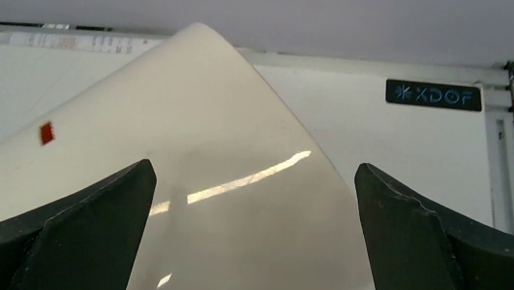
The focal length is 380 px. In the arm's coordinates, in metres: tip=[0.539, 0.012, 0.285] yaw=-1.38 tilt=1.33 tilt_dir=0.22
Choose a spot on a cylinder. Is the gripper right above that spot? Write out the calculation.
Cylinder: at (223, 222)
Where the gripper would land: (262, 190)
Offset right in the picture: about -0.018 m
Offset up in the picture: about -0.015 m
Picture right, in the arm's axes = (cos(yaw), sin(yaw)) = (cos(-1.38), sin(-1.38)) = (0.190, -0.982)
Picture up, in the arm's axes = (-sin(yaw), cos(yaw)) = (0.982, 0.190)
Move = offset right * picture right + offset up * picture up = -0.018 * (0.190, -0.982) + (-0.015) * (0.982, 0.190) = (-0.018, 0.015) m
Goal = tip + move = (0.539, 0.012) + (-0.018, 0.015) = (0.521, 0.027) m
Length of the move = sqrt((-0.018)^2 + 0.015^2) = 0.023 m
Lined up (within 0.02 m)? 0.023 >= 0.02, so no
